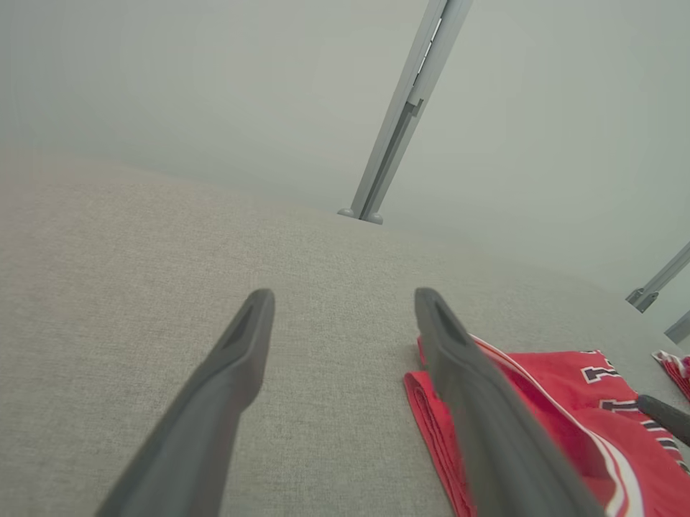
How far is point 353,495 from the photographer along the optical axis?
19.4 cm

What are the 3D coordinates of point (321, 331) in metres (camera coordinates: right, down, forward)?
(-0.018, 0.056, 0.275)

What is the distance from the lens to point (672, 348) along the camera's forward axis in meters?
0.504

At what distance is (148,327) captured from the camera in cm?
23.0

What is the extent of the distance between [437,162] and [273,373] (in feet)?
2.096

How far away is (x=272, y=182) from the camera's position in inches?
28.33

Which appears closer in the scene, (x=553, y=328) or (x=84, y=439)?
(x=84, y=439)

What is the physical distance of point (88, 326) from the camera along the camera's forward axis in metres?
0.217

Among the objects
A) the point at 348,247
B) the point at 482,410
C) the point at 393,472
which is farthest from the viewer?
the point at 348,247

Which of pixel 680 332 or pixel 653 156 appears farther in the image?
pixel 680 332

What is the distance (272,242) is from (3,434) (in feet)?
0.766

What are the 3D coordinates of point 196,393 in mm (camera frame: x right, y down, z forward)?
(-30, 27, 71)

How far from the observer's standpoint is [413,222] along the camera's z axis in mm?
845

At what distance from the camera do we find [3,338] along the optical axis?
19.5cm

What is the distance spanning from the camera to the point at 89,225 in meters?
0.291

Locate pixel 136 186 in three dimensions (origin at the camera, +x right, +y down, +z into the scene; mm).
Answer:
(-220, -76, 369)

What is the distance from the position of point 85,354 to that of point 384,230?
13.66 inches

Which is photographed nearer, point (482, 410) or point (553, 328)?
point (482, 410)

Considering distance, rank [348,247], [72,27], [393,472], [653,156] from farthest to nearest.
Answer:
[653,156] > [72,27] > [348,247] > [393,472]

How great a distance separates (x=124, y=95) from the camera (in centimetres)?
58.2

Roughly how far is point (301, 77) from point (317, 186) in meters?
0.214

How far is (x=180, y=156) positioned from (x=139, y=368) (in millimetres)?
553

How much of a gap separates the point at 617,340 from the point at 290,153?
1.979ft
